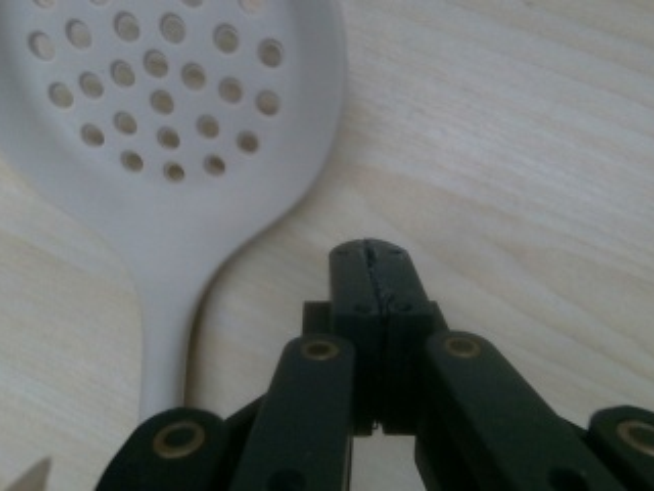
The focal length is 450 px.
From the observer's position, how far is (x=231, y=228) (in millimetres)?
146

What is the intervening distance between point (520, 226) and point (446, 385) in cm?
8.9

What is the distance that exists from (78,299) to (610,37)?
0.630 ft

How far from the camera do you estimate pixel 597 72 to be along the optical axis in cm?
13.1

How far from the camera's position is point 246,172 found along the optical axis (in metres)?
0.144

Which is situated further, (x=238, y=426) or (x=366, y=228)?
(x=366, y=228)

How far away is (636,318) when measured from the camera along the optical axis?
135 mm

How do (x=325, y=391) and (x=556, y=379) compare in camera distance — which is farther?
(x=556, y=379)

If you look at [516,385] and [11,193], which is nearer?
[516,385]

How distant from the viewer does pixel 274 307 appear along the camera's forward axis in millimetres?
148

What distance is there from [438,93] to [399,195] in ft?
0.110

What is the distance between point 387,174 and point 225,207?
54 mm

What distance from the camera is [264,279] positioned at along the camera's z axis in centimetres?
14.8

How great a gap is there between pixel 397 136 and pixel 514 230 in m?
0.046

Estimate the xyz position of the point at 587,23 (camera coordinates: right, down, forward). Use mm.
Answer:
(77, -66, 131)

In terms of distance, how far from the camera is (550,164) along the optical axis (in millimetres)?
135

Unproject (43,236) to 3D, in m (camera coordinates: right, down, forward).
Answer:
(-0.103, -0.003, 0.159)

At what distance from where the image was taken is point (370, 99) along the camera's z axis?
13.9cm

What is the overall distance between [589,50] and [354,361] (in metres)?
0.123

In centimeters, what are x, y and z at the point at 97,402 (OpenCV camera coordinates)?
(-8.2, 5.6, 15.8)

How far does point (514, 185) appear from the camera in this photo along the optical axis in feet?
0.447
